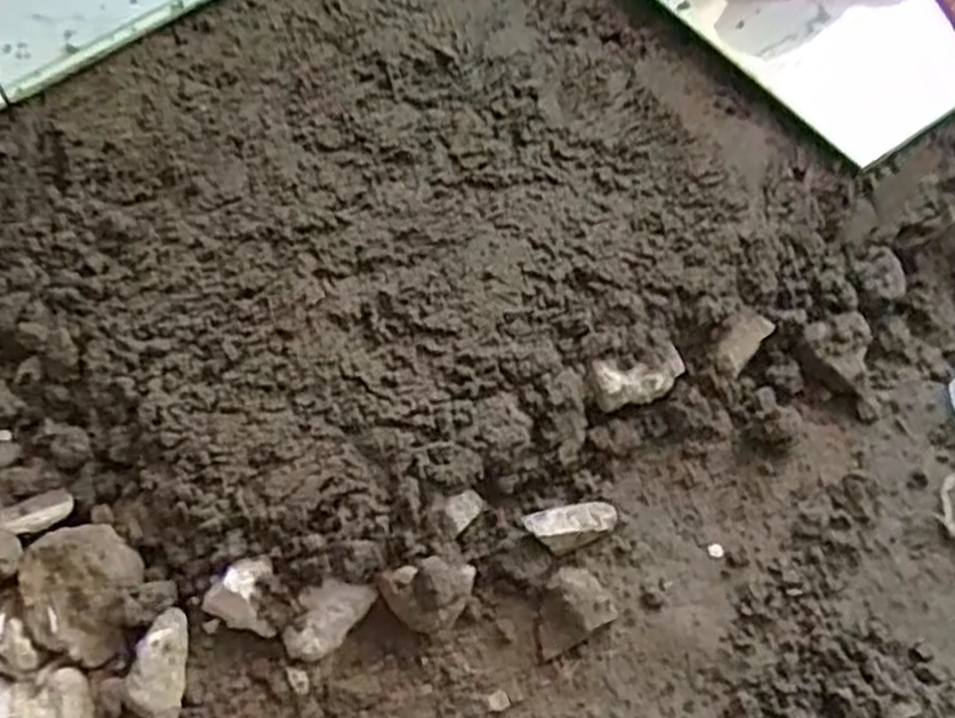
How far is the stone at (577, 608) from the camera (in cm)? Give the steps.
Endpoints: (539, 650), (612, 598)
Actual span ≈ 6.1 cm
Span in the image = sqrt((612 - 539)^2 + (650 - 598)^2) = 90 px
Focal length ≈ 890 px
Depth = focal length * actual span / span in the image = 890 * 6.1 / 90 = 60.3 cm
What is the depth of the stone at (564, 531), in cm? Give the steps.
Endpoints: (533, 536), (617, 512)
Actual span ≈ 6.1 cm
Span in the image = sqrt((617 - 533)^2 + (536 - 512)^2) = 87 px
Depth = focal length * actual span / span in the image = 890 * 6.1 / 87 = 62.4 cm
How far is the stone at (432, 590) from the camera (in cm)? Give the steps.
Endpoints: (376, 582), (474, 582)
Actual span ≈ 6.5 cm
Span in the image = 474 - 376 = 98 px
Depth = focal length * actual span / span in the image = 890 * 6.5 / 98 = 59.0 cm
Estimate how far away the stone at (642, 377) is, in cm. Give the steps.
Endpoints: (591, 389), (685, 365)
Actual span ≈ 7.0 cm
Span in the image = sqrt((685 - 591)^2 + (389 - 365)^2) = 97 px
Depth = focal length * actual span / span in the image = 890 * 7.0 / 97 = 64.2 cm
